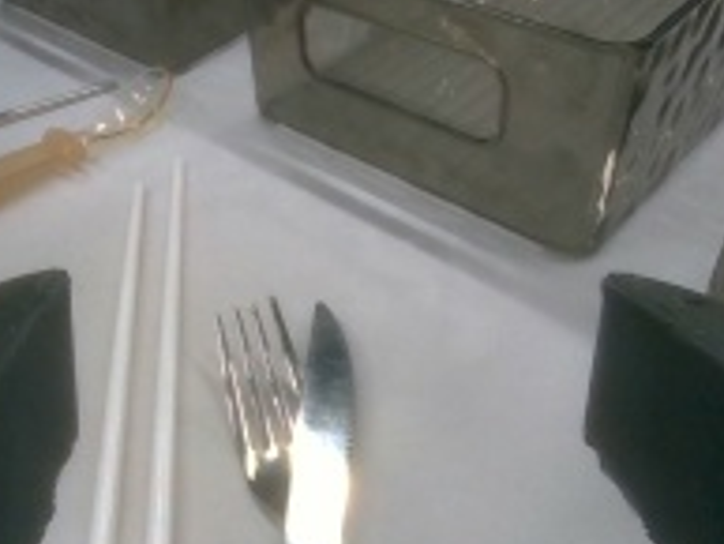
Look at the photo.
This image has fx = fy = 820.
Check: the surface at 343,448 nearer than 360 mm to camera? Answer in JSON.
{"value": true}
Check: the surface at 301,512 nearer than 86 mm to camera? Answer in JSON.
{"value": false}
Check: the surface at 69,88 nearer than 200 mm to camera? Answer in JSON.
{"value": false}
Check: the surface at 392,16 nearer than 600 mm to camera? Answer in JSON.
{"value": true}
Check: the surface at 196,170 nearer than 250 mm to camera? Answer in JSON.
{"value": false}
